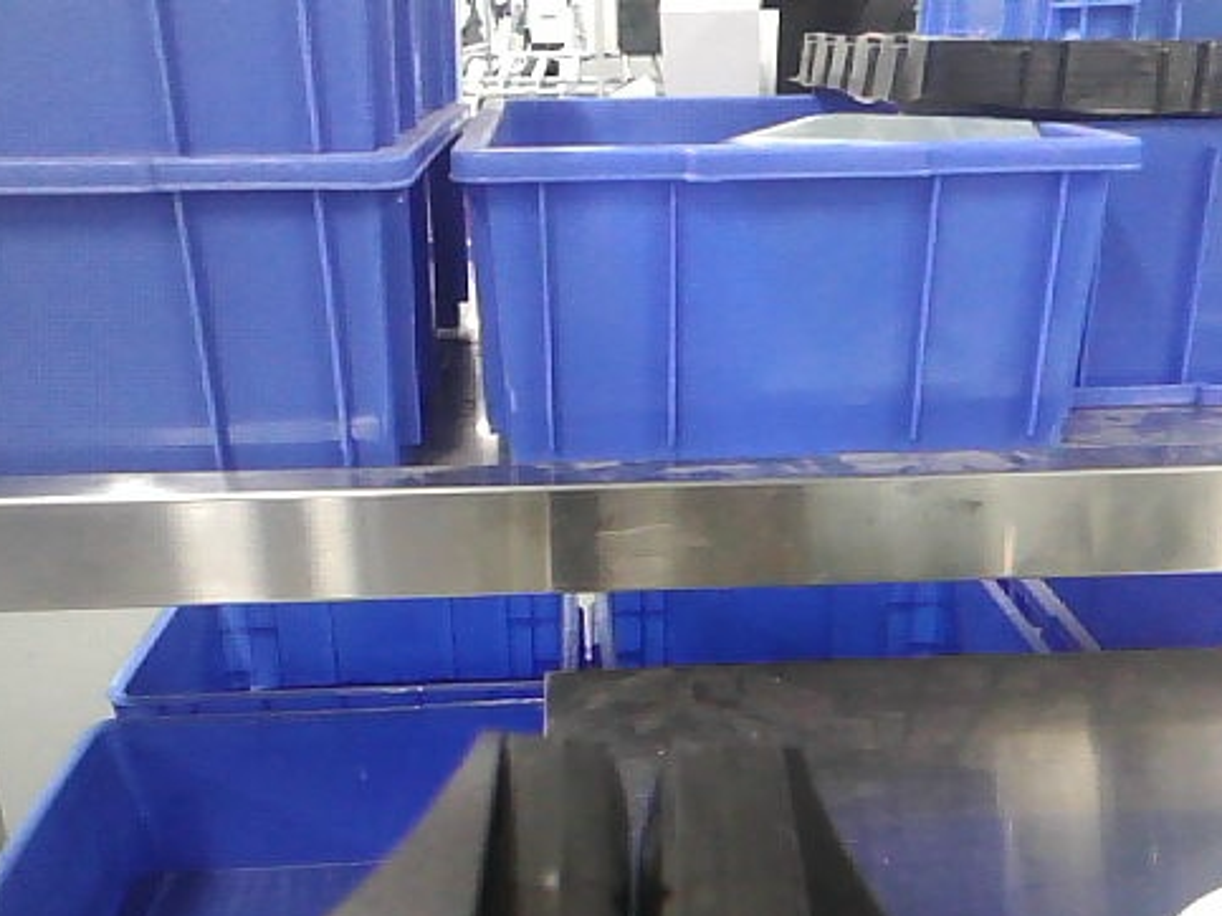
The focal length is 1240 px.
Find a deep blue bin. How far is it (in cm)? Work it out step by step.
Position in the image: (699, 297)
Opposite edges: (478, 280), (1092, 273)
Size in the image = sqrt((1092 - 478)**2 + (280 - 273)**2) = 614 px
Actual size ~ 30.9 cm
Distance from the camera = focal length * actual size / size in the image = 1240 * 30.9 / 614 = 62.4 cm
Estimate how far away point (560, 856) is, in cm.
9.8
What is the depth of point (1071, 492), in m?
0.63
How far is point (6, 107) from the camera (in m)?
0.58
